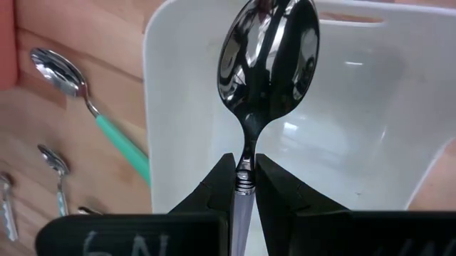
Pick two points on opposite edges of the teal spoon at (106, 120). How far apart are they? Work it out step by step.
Actual size ≈ 15.0 cm
Opposite edges: (37, 48), (148, 163)
Size in pixels = √((148 − 37)² + (163 − 48)²) = 160 px
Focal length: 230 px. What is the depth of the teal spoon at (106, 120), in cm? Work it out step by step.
Distance = focal length × actual size / size in pixels = 230 × 15.0 / 160 = 21.6 cm
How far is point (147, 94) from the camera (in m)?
0.21
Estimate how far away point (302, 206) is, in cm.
6.2
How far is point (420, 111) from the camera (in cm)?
14.0
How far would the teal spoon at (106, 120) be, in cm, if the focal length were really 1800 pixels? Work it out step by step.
Distance = focal length × actual size / size in pixels = 1800 × 15.0 / 160 = 168.8 cm
